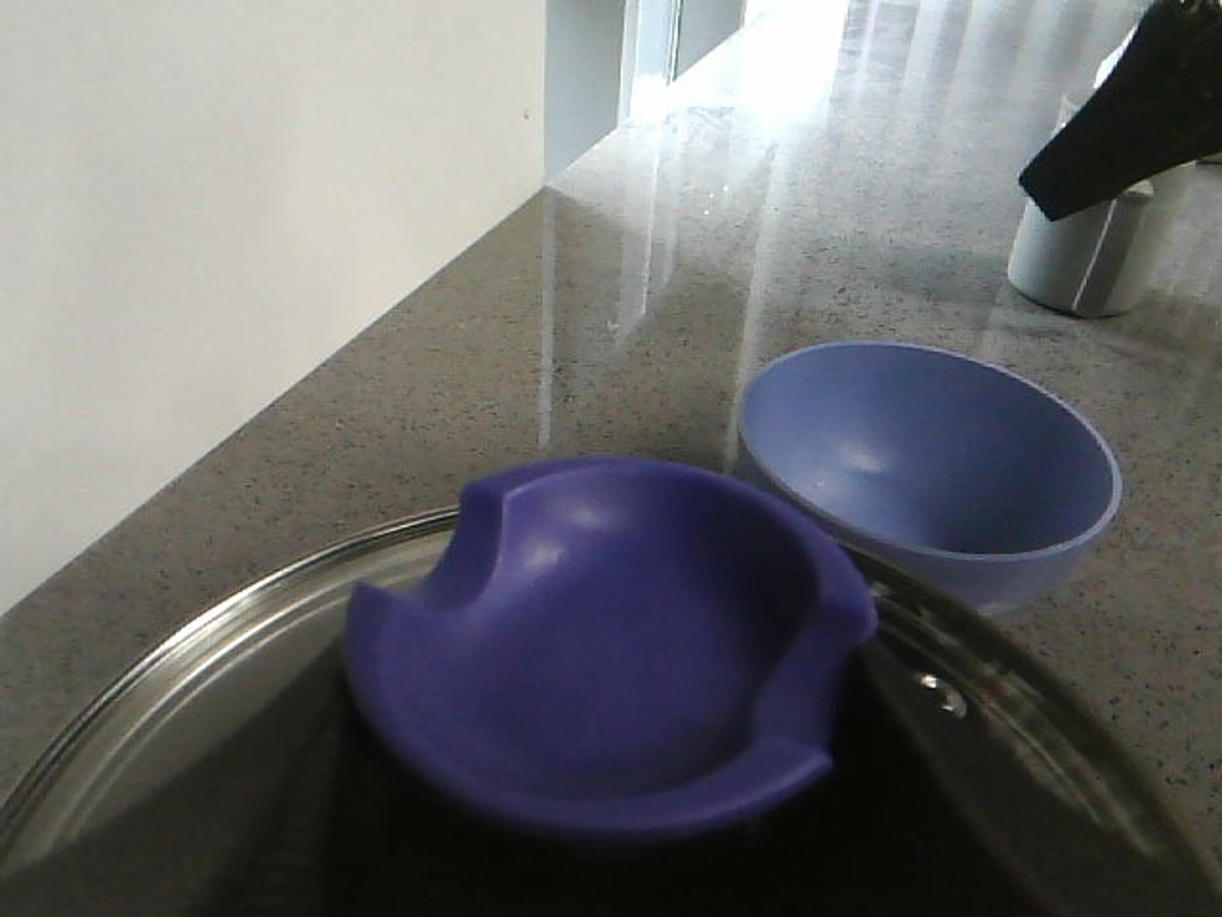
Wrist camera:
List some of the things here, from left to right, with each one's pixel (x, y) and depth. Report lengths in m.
- blue bowl: [598, 650], 0.116 m
- blue bowl: [970, 478], 0.436 m

